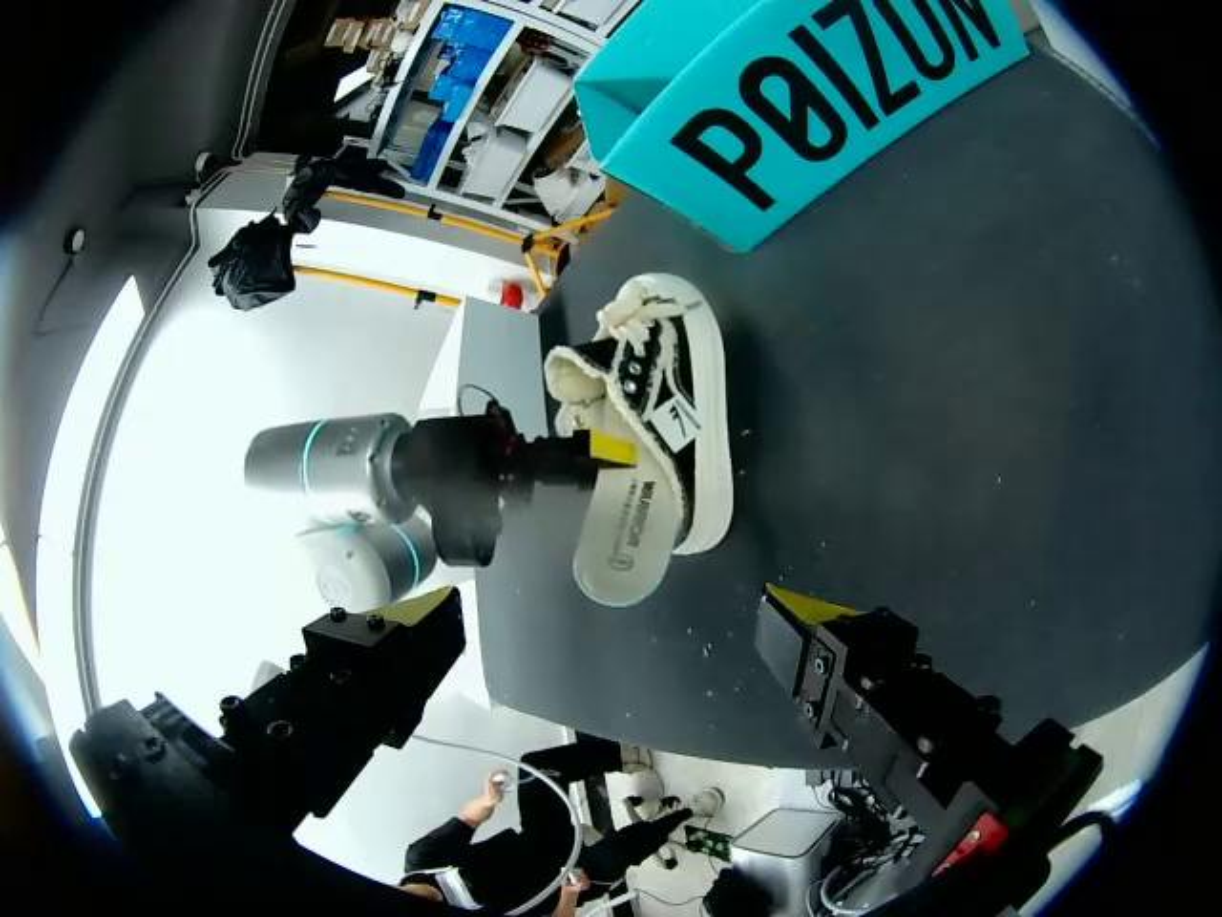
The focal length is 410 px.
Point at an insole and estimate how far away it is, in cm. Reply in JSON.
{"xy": [634, 516], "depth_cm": 28.2}
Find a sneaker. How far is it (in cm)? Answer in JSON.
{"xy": [646, 383], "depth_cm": 28.9}
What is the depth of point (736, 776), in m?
0.925
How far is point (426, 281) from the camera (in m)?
2.059
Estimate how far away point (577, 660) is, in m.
0.447
